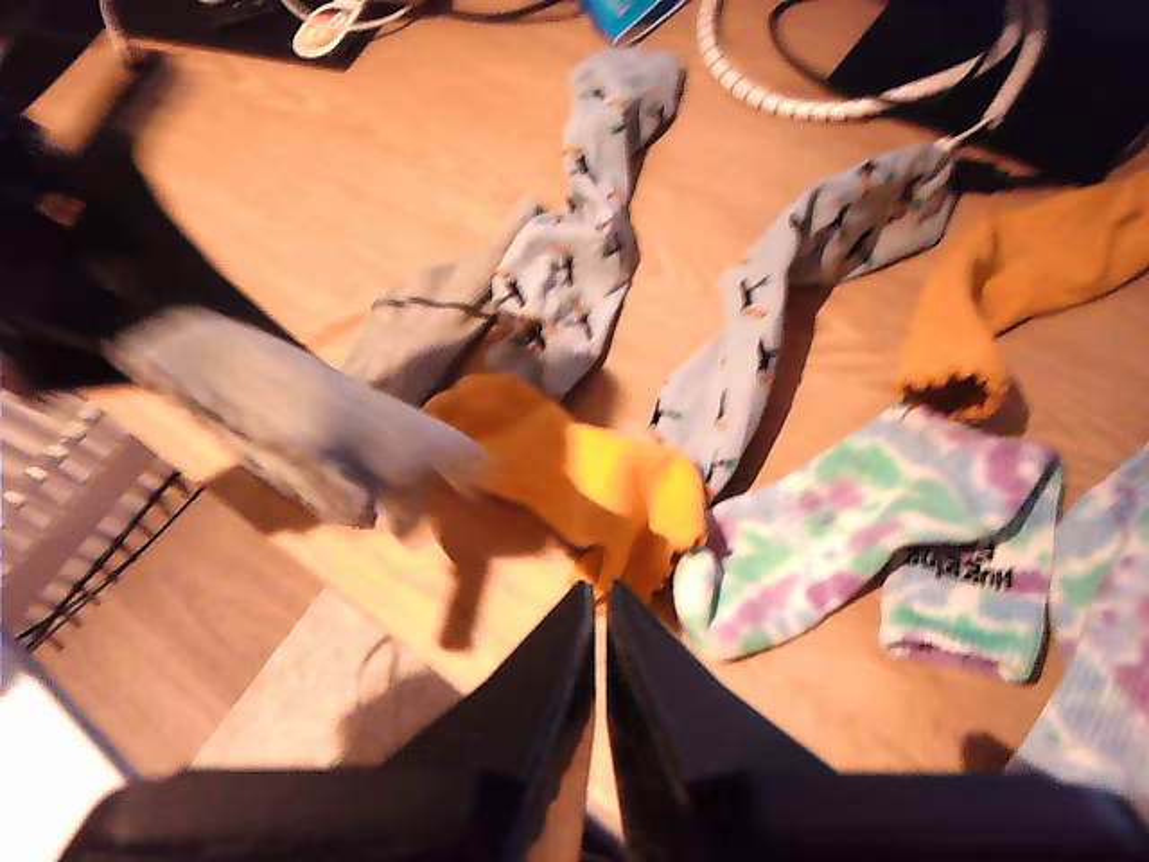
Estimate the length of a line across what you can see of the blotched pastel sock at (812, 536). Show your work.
True size: about 18.4 cm
Edge pixels: (675, 602), (1014, 440)
Size in the image = sqrt((1014 - 675)^2 + (602 - 440)^2) = 376 px
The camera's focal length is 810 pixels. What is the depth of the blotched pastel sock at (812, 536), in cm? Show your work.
Depth = focal length * true size / size in the image = 810 * 18.4 / 376 = 39.6 cm
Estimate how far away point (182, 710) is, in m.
1.277
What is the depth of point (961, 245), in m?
0.443
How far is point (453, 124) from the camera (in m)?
0.611
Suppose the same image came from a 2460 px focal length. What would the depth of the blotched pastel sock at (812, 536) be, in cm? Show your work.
Depth = focal length * true size / size in the image = 2460 * 18.4 / 376 = 120.4 cm
